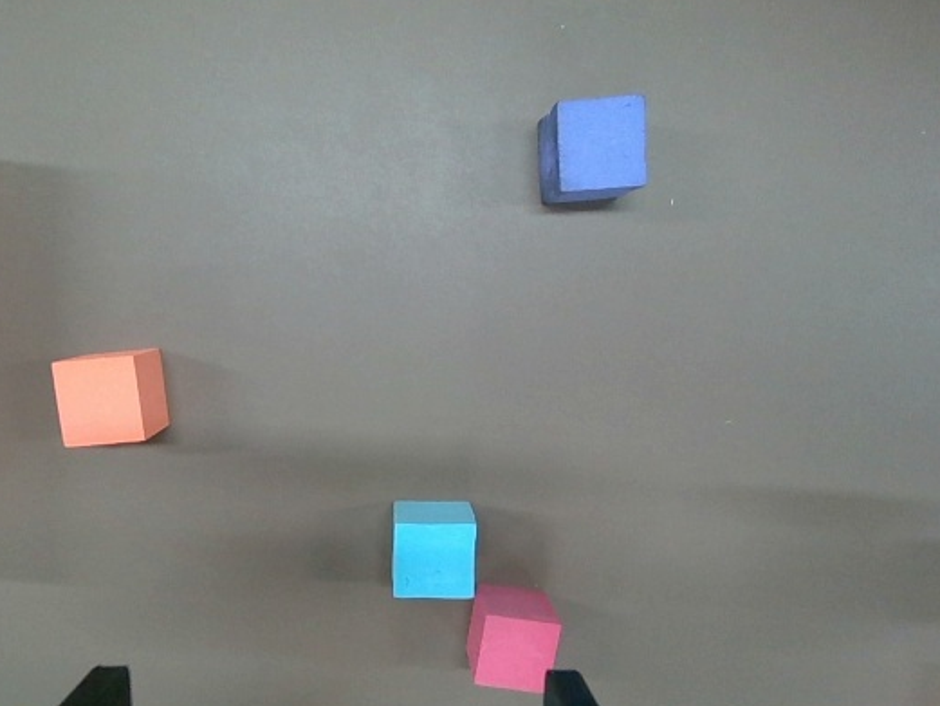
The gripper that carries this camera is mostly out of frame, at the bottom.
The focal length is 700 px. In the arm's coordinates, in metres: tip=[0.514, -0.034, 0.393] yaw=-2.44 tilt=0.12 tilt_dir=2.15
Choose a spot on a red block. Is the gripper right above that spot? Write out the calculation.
Red block: pixel (513, 638)
Going straight down, the gripper lands at: (379, 396)
Error right in the image ≈ 0.101 m
Error up in the image ≈ -0.175 m
Image right, in the arm's axes = (cos(yaw), sin(yaw)) = (cos(-2.44), sin(-2.44)) = (-0.764, -0.645)
Image up, in the arm's axes = (-sin(yaw), cos(yaw)) = (0.645, -0.764)
Move = error right * image right + error up * image up = 0.101 * (-0.764, -0.645) + (-0.175) * (0.645, -0.764) = (-0.190, 0.069) m
Goal = tip + move = (0.514, -0.034) + (-0.190, 0.069) = (0.324, 0.035) m
Distance to move = sqrt((-0.190)^2 + 0.069^2) = 0.202 m
Lined up (within 0.02 m)? 0.202 >= 0.02, so no
